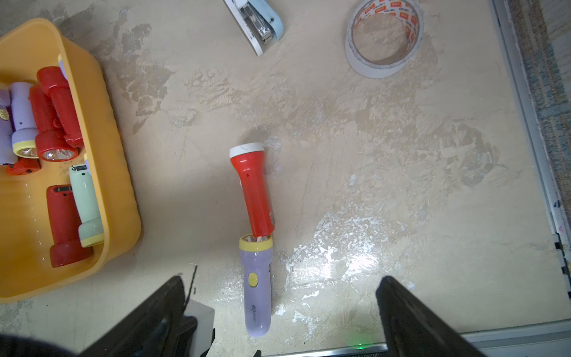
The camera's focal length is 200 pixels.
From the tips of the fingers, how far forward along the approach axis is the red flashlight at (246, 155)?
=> 7.1 inches
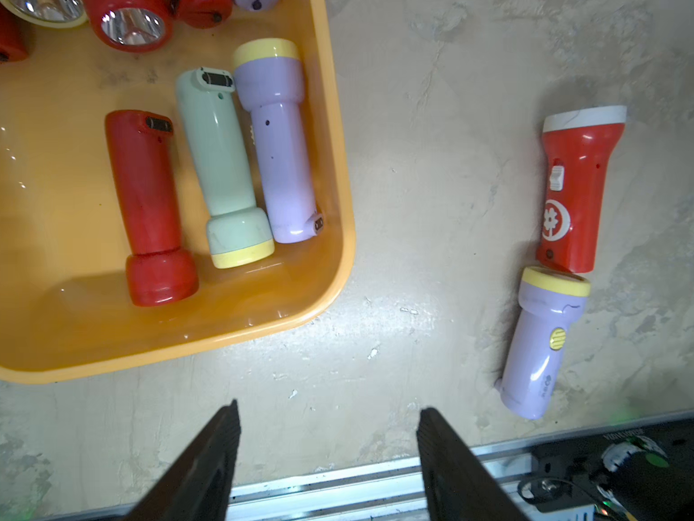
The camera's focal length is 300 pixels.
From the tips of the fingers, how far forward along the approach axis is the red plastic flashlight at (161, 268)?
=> 4.7 inches
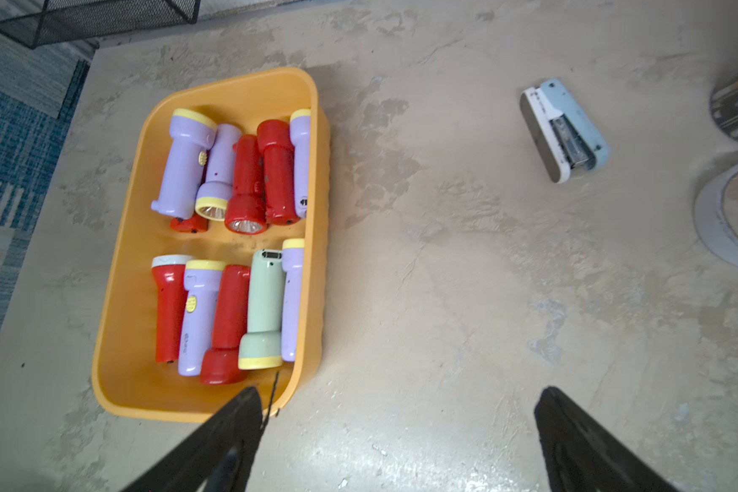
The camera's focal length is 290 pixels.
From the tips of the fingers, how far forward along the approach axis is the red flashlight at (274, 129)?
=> 12.4 inches
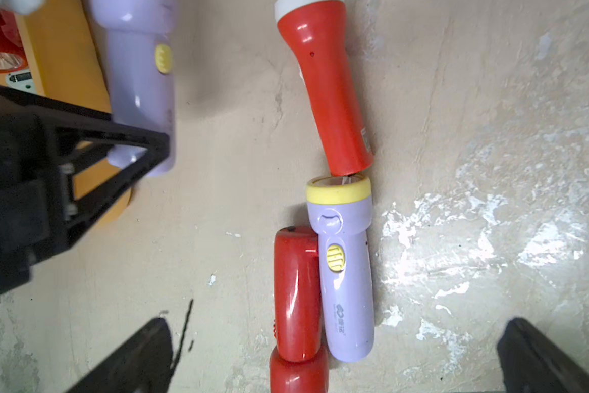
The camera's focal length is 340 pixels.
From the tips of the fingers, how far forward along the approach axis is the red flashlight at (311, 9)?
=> 6.4 inches
